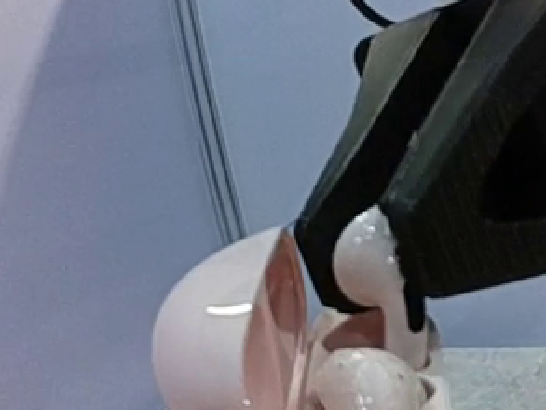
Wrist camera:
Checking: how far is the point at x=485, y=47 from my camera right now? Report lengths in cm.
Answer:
About 10.5 centimetres.
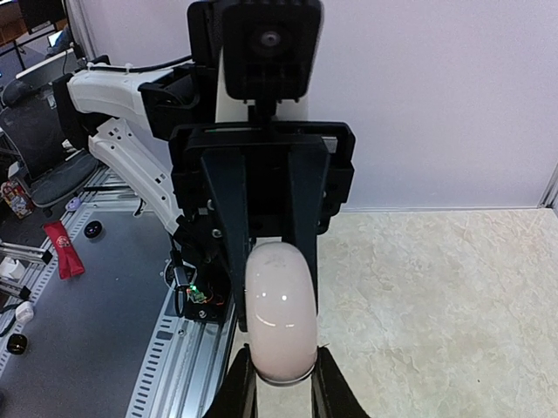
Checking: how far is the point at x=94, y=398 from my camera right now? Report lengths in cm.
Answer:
About 33.8 centimetres.
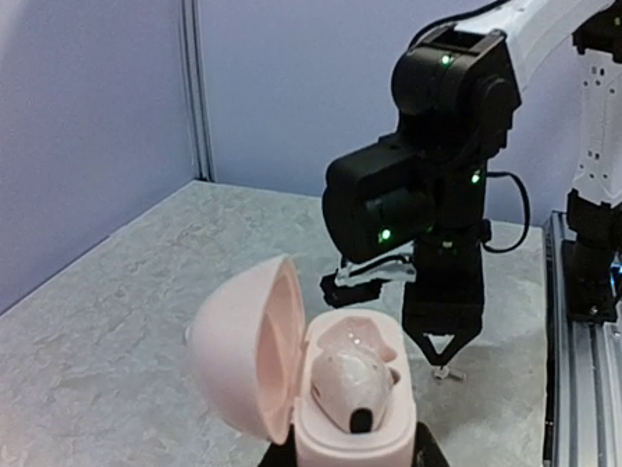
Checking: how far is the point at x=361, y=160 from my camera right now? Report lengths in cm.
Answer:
About 30.7 centimetres.
